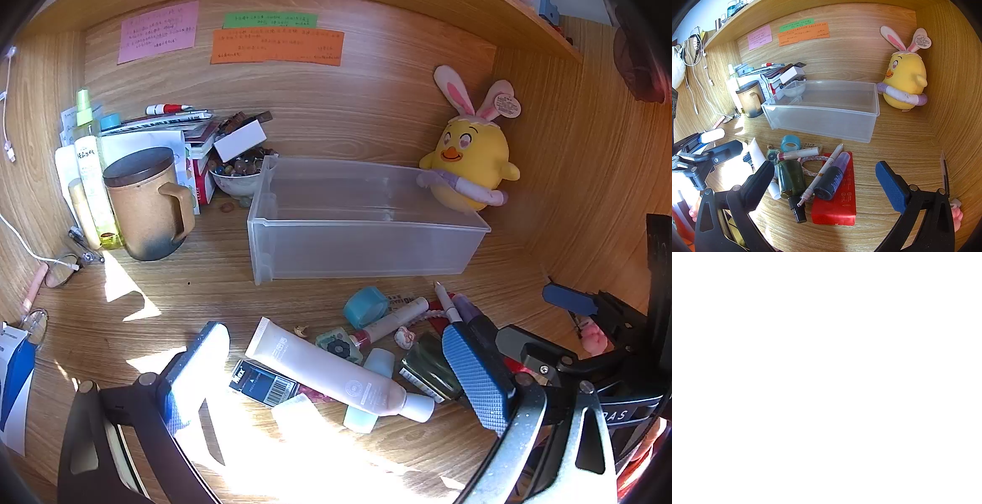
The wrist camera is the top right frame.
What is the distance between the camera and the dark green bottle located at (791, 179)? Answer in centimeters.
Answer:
15.3
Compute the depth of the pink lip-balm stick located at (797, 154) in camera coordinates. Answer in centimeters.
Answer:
21.3
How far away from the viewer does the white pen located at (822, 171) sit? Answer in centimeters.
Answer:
17.2
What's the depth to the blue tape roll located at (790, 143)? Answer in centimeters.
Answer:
22.5
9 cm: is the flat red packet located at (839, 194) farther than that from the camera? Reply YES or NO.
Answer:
YES
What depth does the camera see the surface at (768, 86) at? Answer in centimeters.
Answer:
39.3
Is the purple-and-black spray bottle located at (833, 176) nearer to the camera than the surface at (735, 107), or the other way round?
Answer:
purple-and-black spray bottle located at (833, 176)
